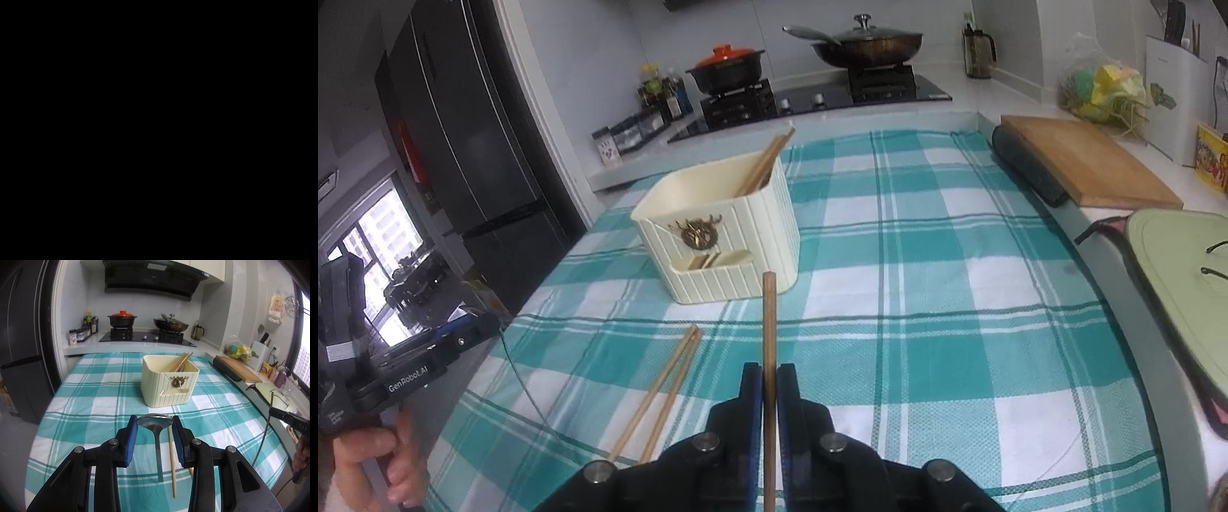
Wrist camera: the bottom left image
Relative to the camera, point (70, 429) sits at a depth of 25.3 cm.
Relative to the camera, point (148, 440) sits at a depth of 27.3 cm.
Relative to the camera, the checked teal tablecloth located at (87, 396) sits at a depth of 36.9 cm.
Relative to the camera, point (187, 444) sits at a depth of 7.4 cm.
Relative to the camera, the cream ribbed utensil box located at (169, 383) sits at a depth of 32.7 cm.
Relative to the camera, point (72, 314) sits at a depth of 61.7 cm.
